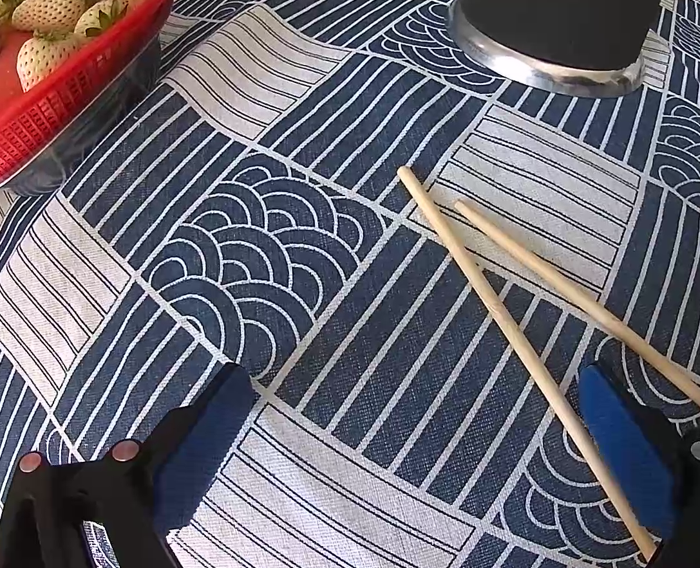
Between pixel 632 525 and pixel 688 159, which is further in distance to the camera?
pixel 688 159

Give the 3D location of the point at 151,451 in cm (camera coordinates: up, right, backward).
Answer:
(-3.7, -4.5, -7.4)

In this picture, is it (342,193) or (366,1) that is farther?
(366,1)

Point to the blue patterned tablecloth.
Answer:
(298, 250)

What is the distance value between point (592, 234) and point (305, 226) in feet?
0.343

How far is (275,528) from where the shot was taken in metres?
0.104

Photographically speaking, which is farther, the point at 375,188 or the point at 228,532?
the point at 375,188

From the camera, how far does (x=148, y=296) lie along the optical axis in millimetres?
140

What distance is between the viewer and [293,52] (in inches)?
7.24

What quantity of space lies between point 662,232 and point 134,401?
0.686 feet

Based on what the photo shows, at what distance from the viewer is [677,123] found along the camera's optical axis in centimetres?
13.6

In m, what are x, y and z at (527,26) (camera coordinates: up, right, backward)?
(0.115, 0.075, -0.137)

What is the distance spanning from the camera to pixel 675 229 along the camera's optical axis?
0.384 ft

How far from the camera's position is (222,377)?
10.4cm

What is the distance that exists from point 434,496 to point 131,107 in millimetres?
208

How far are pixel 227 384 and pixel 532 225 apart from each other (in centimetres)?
11.2

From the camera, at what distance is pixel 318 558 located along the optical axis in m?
0.099

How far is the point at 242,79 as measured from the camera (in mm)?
175
